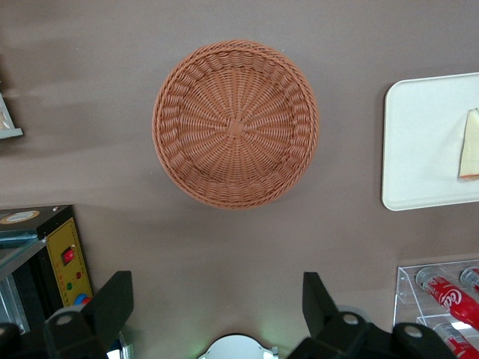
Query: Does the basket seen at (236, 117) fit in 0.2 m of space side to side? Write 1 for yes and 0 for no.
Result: 0
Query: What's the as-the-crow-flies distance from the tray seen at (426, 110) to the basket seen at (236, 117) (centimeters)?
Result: 37.6
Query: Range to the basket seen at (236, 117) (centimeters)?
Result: 54.8
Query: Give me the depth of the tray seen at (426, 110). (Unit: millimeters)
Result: 569
